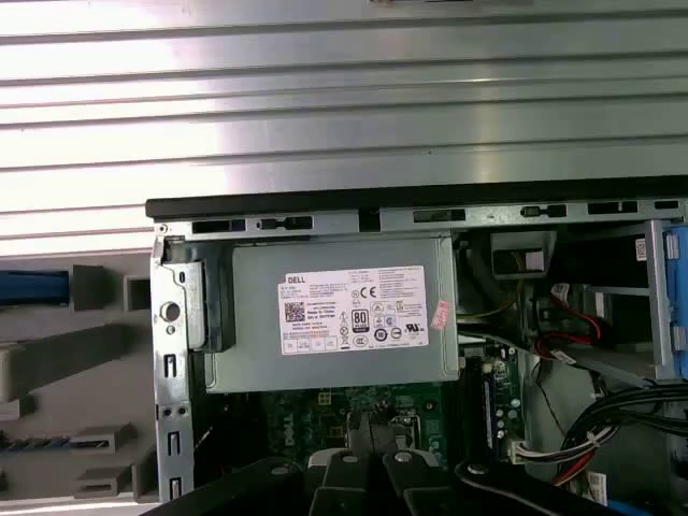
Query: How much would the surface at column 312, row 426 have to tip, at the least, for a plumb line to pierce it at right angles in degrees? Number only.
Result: 1
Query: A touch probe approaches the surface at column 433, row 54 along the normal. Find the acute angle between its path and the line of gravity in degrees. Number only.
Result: 0
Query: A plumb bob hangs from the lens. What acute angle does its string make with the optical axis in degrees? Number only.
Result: 4
